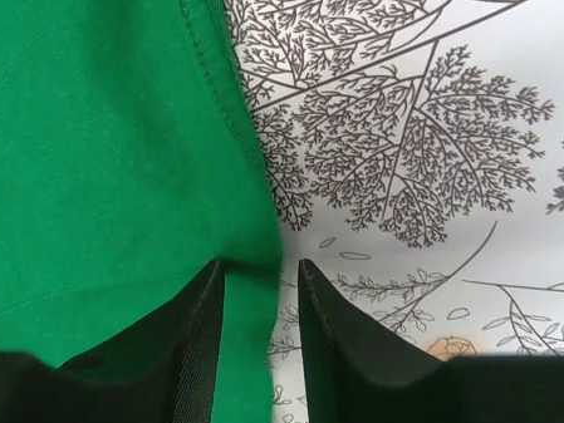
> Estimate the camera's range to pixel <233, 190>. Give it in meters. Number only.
0.146
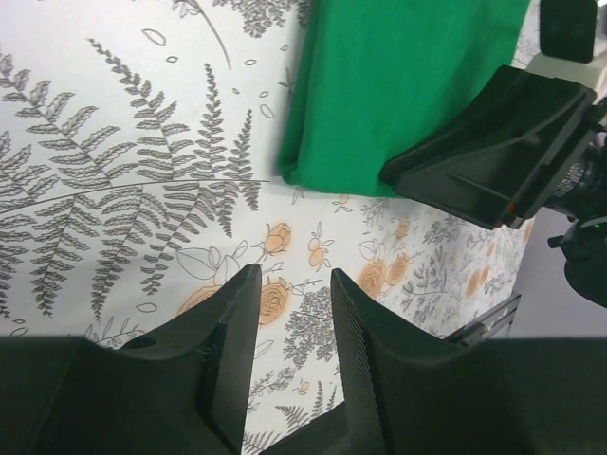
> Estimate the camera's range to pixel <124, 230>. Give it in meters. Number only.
0.146
